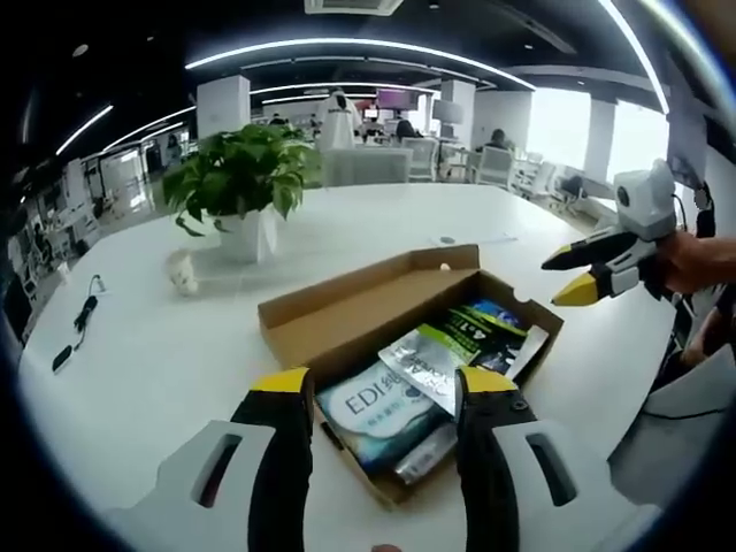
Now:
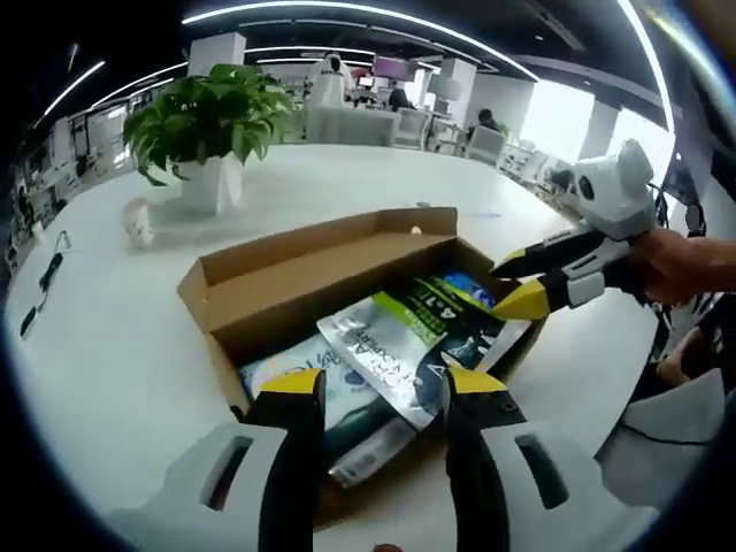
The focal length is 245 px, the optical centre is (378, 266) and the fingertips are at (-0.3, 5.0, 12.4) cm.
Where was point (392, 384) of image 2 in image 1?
[443, 393]
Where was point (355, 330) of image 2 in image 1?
[409, 356]
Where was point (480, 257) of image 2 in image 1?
[500, 284]
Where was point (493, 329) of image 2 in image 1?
[517, 343]
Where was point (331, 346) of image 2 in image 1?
[391, 370]
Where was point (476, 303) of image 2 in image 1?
[501, 323]
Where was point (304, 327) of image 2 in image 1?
[368, 357]
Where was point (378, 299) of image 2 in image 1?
[422, 330]
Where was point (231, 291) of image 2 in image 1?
[295, 333]
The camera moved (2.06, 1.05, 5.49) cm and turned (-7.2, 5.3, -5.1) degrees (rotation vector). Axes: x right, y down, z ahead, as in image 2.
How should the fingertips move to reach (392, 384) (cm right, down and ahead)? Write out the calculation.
Same point in image 1: (443, 393)
Lens distortion: too large to triangulate
Depth by eye ≈ 15.9 cm
Right of the camera ≈ 1.0 cm
Down from the camera ≈ 8.4 cm
Offset = (right, down, depth) - fingertips = (1.0, 8.4, 15.9) - (-0.3, 5.0, 12.4) = (1.3, 3.4, 3.5) cm
Between the fingers? no
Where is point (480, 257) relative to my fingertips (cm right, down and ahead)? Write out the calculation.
Same point in image 1: (500, 284)
Lens distortion: small
Without the rotation = (500, 284) rotated by (7.2, -5.3, 5.1) degrees = (472, 262)
Parallax in x = 472 - 480 = -8 px, too small to triangulate
Depth by eye ≈ 27.5 cm
Right of the camera ≈ 12.2 cm
Down from the camera ≈ -1.2 cm
Offset = (right, down, depth) - fingertips = (12.2, -1.2, 27.5) - (-0.3, 5.0, 12.4) = (12.5, -6.2, 15.1) cm
Between the fingers? no
